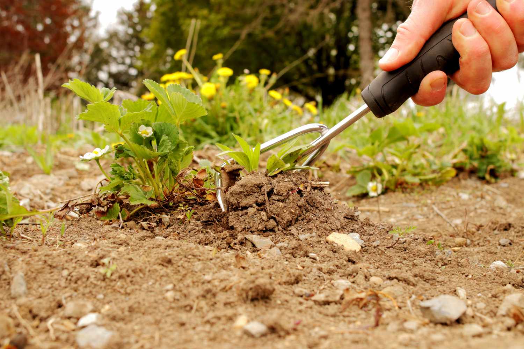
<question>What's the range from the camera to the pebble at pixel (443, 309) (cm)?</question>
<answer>About 39.1 centimetres.</answer>
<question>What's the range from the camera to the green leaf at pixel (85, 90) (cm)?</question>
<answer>About 48.2 centimetres.</answer>
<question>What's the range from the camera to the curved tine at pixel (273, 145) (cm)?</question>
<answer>About 54.1 centimetres.</answer>
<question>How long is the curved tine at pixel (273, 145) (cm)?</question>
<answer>About 11.1 centimetres.</answer>
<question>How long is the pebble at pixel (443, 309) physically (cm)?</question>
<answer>About 3.0 centimetres.</answer>
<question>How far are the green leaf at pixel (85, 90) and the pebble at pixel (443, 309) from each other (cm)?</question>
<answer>About 31.5 centimetres.</answer>
